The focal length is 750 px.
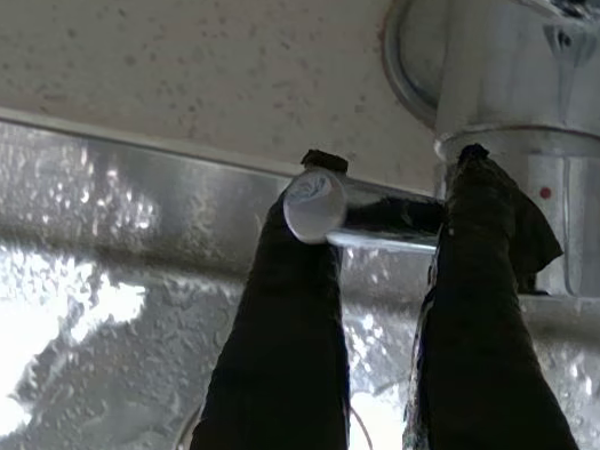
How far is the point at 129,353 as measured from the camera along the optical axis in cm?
40.1

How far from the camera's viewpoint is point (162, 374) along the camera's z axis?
0.40 meters

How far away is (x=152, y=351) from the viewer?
0.40 meters

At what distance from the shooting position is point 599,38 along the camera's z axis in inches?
5.83

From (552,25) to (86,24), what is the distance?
0.438 ft

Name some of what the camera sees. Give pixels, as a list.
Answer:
- faucet handle (348, 215)

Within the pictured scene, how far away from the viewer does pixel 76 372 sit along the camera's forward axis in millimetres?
396

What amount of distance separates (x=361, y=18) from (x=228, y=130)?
53 mm

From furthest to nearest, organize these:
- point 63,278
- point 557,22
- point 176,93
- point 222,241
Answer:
point 63,278 → point 222,241 → point 176,93 → point 557,22

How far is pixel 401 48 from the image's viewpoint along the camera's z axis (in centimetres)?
22.1

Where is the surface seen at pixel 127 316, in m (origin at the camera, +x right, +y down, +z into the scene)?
(-0.093, 0.050, 0.403)

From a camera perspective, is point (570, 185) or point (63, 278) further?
point (63, 278)

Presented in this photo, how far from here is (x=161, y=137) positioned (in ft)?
0.72

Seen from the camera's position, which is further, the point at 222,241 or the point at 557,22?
the point at 222,241

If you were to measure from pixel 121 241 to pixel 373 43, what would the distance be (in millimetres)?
197

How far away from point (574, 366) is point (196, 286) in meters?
0.22

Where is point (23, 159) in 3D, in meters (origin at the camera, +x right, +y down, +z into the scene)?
(-0.094, -0.022, 0.254)

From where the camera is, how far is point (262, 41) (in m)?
0.22
